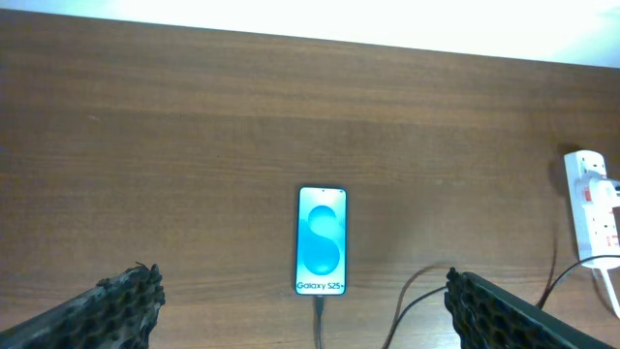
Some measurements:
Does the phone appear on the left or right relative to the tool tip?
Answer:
To bring the tool in line with the phone, nudge it right.
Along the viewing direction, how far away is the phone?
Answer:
From the lens, the phone is about 0.482 m away.
